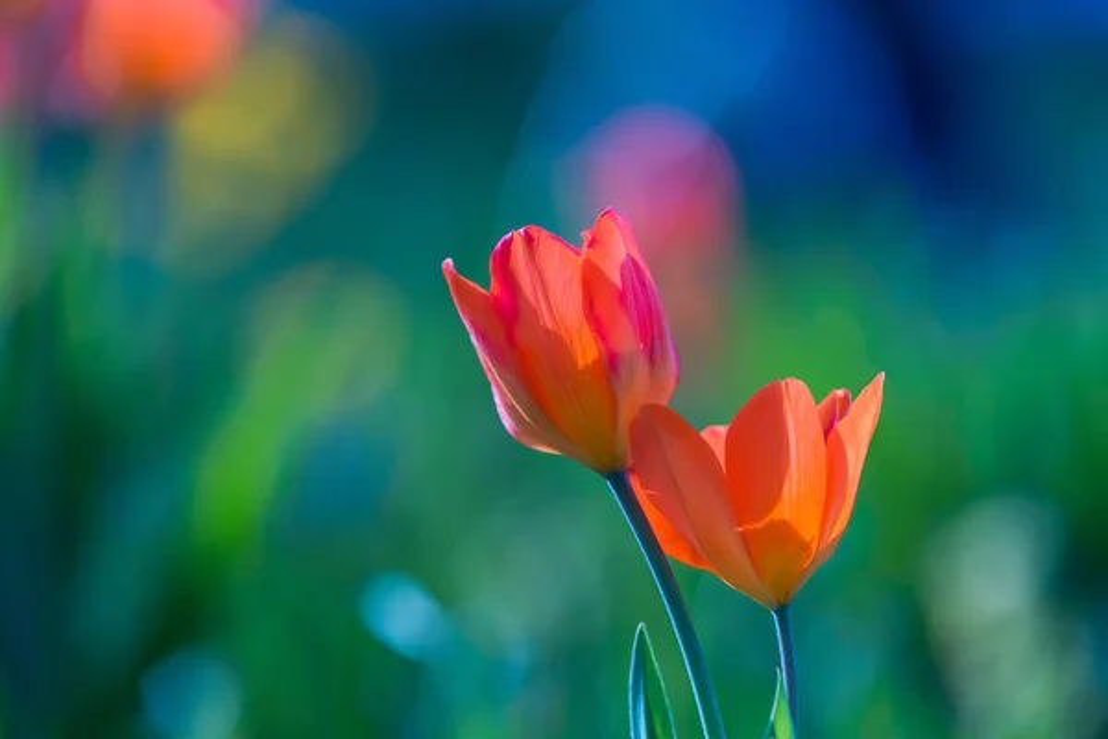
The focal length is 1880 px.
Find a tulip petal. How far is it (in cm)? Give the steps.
Pixel: (556, 340)
Edges: (516, 231), (602, 470)
Apparent size = sqrt((602 - 516)**2 + (470 - 231)**2) = 254 px
True size ~ 5.8 cm
Distance from the camera = focal length * true size / apparent size = 1880 * 5.8 / 254 = 42.9 cm
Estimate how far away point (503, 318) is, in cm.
42.7
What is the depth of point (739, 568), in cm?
43.2
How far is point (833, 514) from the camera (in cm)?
42.8
